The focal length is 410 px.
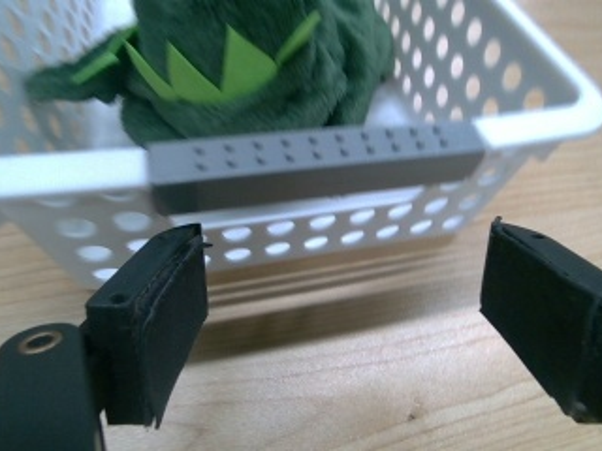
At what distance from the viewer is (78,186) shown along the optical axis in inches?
3.66

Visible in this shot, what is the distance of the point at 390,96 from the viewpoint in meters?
0.21

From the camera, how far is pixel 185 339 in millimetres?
85

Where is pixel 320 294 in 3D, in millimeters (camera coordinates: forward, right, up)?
(158, 8, -27)

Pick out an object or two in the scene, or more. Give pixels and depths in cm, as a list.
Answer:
- grey handle (318,164): 9.8 cm

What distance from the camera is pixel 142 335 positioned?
0.07 meters

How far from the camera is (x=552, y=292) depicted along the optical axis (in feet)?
0.25

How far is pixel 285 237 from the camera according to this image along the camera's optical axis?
0.15m

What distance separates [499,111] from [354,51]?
0.217ft

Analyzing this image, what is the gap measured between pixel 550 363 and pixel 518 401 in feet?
0.27

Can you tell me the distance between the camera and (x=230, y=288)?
0.517ft

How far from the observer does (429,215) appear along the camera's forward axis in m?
0.16

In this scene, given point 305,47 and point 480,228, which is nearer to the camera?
point 305,47

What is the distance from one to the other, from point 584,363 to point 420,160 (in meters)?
0.06

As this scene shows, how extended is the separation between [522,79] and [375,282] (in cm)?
8.8

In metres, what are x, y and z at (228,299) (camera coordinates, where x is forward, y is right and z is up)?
(0.155, -0.027, -0.028)

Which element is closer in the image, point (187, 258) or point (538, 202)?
point (187, 258)

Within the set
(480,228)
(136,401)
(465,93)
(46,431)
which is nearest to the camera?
(46,431)
